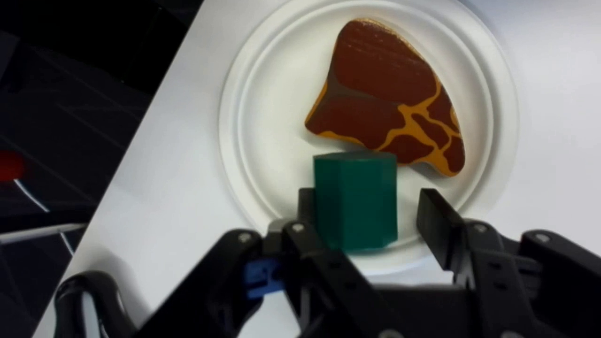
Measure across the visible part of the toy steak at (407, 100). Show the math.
Actual size ≈ 6.9 cm
Opposite edges: (328, 72), (456, 118)
Apparent size = √((456 − 328)² + (118 − 72)²) = 136 px
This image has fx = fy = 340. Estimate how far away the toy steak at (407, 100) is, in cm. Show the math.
Depth = focal length × actual size / apparent size = 340 × 6.9 / 136 = 17.2 cm
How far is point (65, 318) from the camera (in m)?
0.187
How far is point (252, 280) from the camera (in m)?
0.115
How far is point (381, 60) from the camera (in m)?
0.179
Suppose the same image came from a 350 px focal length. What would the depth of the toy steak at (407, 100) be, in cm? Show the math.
Depth = focal length × actual size / apparent size = 350 × 6.9 / 136 = 17.8 cm
